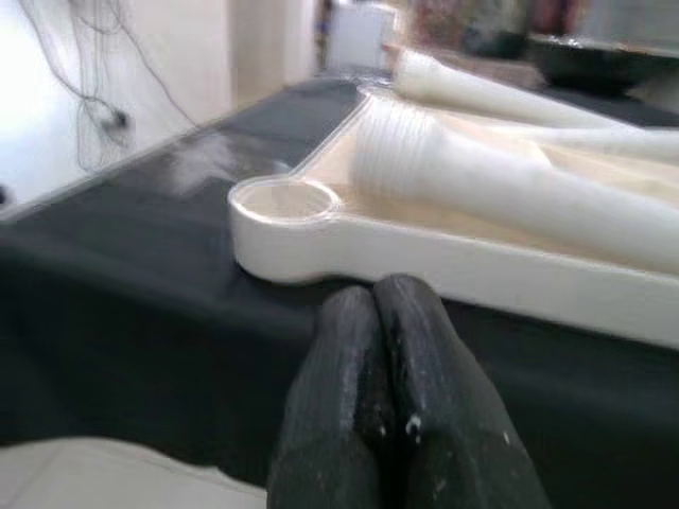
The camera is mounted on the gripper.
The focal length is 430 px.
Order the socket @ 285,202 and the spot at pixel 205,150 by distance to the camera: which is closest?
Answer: the socket @ 285,202
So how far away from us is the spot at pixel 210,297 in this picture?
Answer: 182 mm
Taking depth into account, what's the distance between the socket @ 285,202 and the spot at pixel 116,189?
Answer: 124 mm
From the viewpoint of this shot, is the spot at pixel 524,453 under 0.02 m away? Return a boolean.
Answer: false
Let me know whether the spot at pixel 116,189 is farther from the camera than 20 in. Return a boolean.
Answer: false
